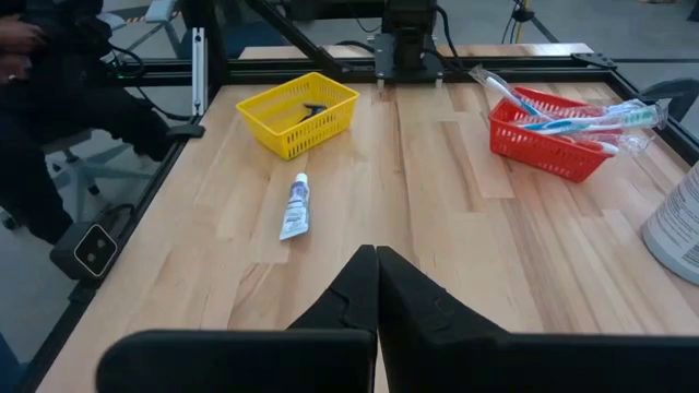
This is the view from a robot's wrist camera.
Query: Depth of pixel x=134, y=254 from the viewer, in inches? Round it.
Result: 16 inches
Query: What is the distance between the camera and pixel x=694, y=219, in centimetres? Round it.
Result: 33 centimetres
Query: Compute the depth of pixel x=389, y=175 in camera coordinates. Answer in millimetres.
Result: 481 millimetres
